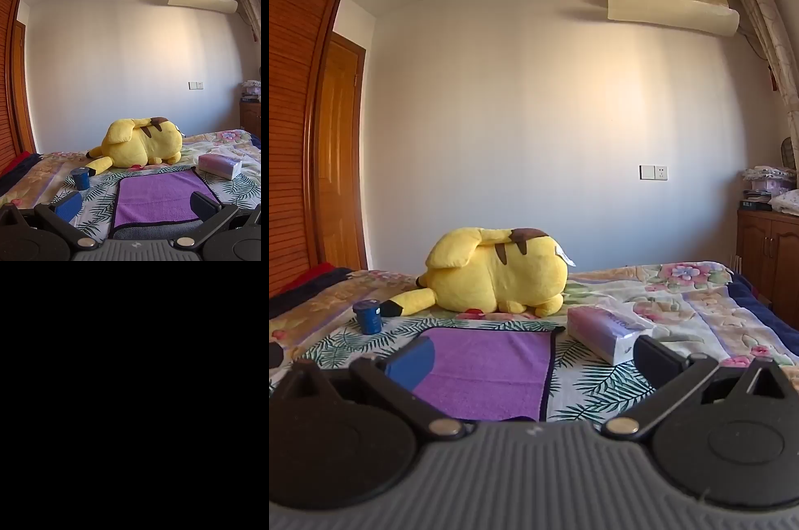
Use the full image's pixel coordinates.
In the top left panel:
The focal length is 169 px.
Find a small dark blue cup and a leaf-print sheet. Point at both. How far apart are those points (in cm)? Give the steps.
Small dark blue cup: at (80, 178), depth ≈ 53.0 cm
Leaf-print sheet: at (99, 189), depth ≈ 54.9 cm
Offset across the image ≈ 7.0 cm
Depth offset = 54.9 - 53.0 = 1.9 cm
Total distance = √(offset across the image² + depth offset²) = √(7.0² + 1.9²) = 7.3 cm
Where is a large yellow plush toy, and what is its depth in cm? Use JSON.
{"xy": [141, 144], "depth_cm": 74.6}
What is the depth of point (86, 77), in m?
1.56
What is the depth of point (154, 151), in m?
0.76
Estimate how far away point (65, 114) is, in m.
1.66
